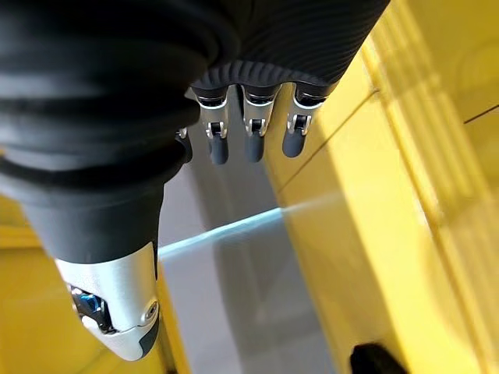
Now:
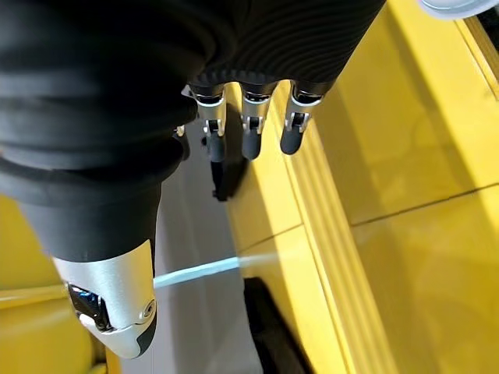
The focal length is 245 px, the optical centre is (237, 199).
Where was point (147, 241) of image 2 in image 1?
on the gripper
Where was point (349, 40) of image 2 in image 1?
on the gripper
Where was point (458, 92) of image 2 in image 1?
out of view
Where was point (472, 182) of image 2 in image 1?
out of view
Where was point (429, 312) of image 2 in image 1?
out of view
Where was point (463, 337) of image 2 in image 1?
out of view
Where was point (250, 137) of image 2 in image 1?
on the gripper
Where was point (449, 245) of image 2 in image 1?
out of view
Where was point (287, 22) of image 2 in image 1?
on the gripper
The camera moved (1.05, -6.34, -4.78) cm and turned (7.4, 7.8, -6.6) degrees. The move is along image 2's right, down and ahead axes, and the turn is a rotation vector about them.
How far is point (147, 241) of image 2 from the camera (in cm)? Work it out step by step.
Same point in image 1: it moves with the camera, so can't triangulate
Estimated depth ~ 7.6 cm
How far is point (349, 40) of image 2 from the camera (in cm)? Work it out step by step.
Same point in image 1: it moves with the camera, so can't triangulate
Estimated depth ~ 7.6 cm
